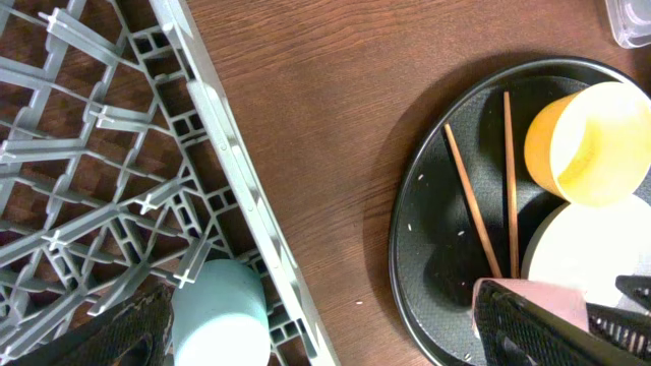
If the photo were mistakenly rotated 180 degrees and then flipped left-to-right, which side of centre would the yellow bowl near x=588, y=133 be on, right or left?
right

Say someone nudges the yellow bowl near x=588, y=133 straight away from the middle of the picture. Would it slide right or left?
right

